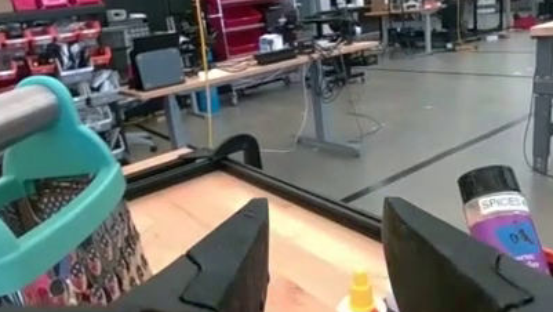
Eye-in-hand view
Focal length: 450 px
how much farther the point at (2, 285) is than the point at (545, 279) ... 10 cm.
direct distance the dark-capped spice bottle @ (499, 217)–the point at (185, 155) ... 59 cm.
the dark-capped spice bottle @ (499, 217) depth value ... 33 cm.
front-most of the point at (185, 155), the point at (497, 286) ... The point at (497, 286).
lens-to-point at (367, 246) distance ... 49 cm.
